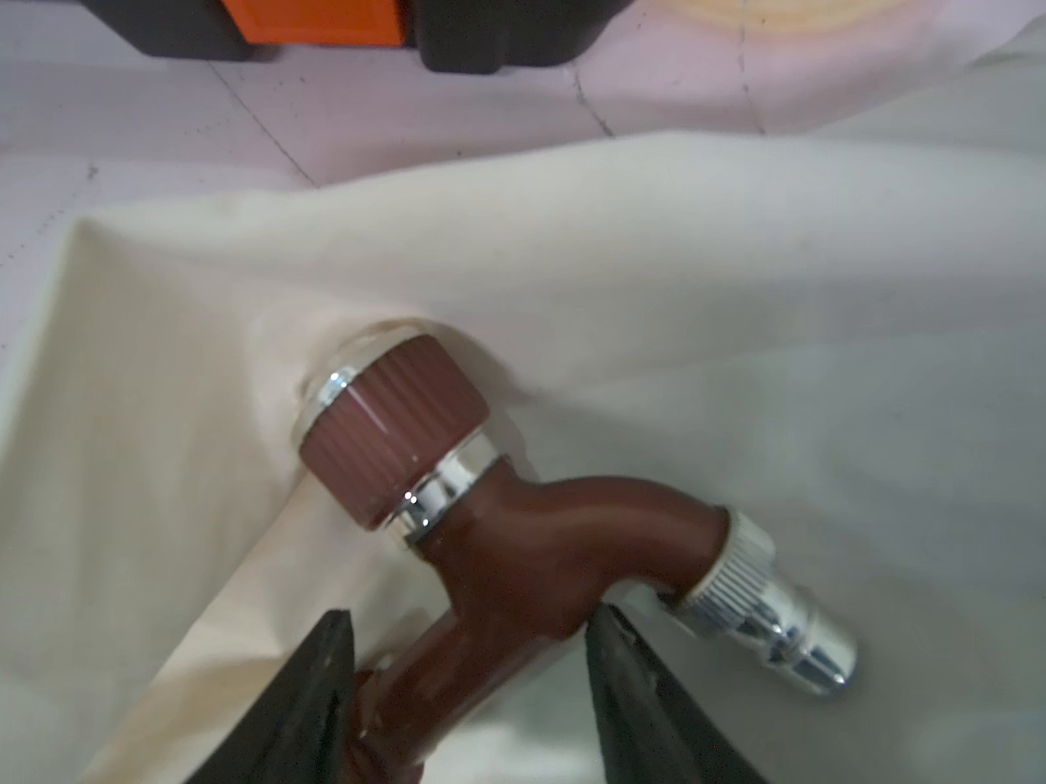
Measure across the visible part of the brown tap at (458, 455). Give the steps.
Physical span ≈ 6.5 cm
Opposite edges: (396, 329), (551, 645)
Span in pixels = √((551 − 396)² + (645 − 329)²) = 352 px
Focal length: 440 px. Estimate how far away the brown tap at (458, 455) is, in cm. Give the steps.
Depth = focal length × physical span ÷ span in pixels = 440 × 6.5 ÷ 352 = 8.1 cm
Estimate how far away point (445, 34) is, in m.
0.102
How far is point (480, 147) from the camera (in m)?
0.125
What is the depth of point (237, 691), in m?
0.117
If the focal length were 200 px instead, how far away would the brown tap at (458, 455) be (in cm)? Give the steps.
Depth = focal length × physical span ÷ span in pixels = 200 × 6.5 ÷ 352 = 3.7 cm
